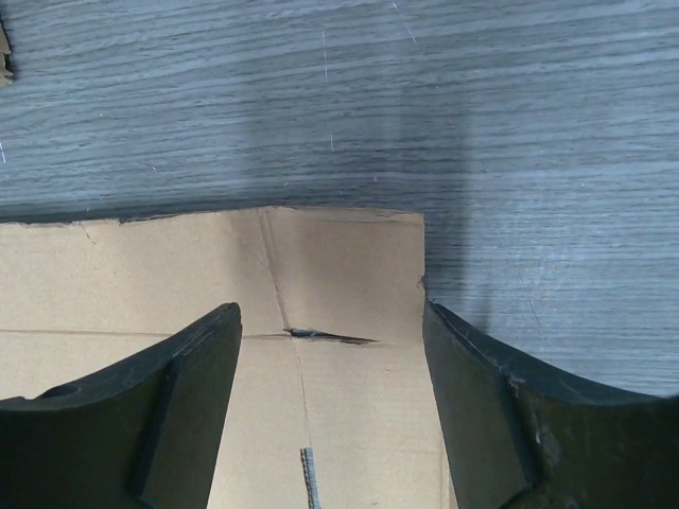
How far ahead along the tool axis is the cardboard at <98, 291> from the TCP? Roughly is fine. -> 30mm
is the cardboard at <98, 291> left of the jaws
(yes/no) -> Yes
